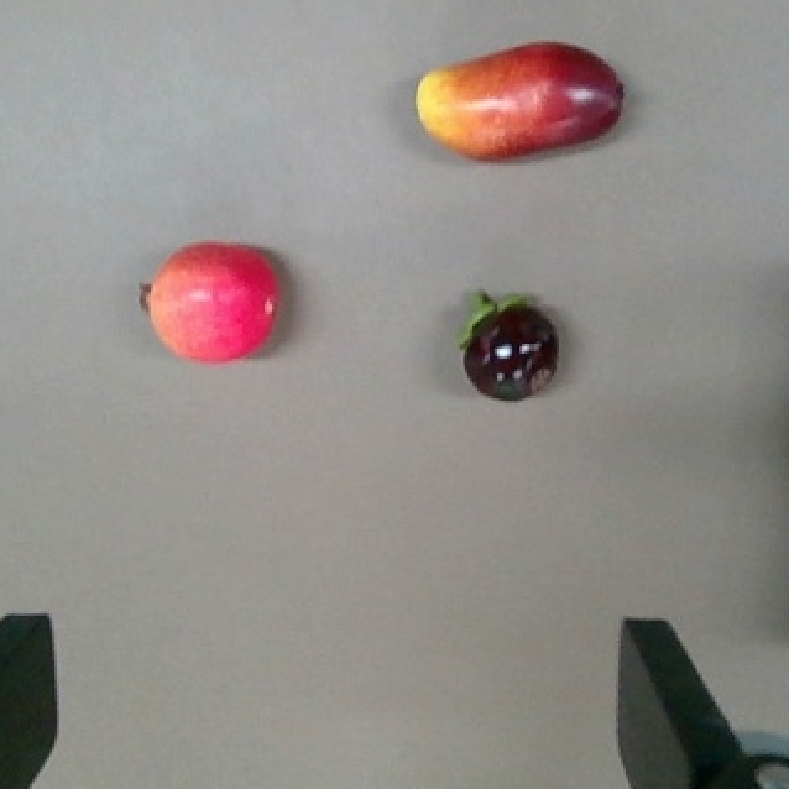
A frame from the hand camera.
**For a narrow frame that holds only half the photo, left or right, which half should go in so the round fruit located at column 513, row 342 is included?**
right

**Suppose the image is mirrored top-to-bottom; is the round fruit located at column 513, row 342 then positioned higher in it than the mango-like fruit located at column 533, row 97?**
yes

